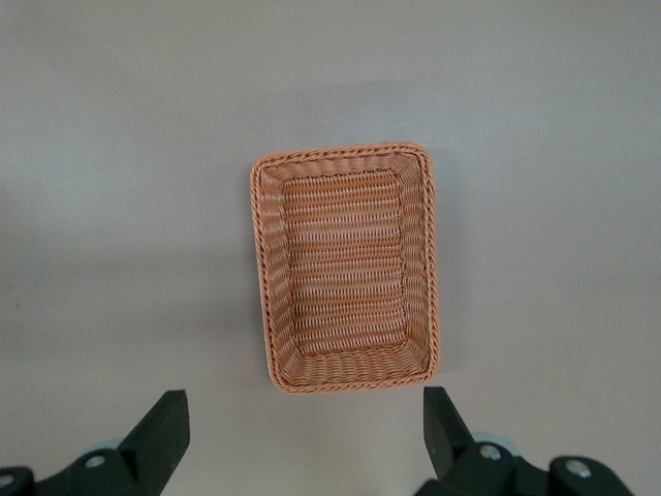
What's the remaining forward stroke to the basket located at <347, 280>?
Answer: 44 cm.
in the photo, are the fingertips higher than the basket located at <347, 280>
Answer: No.
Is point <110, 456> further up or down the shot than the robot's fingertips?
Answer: Down.
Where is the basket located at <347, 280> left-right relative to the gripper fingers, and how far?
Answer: 4 cm right.
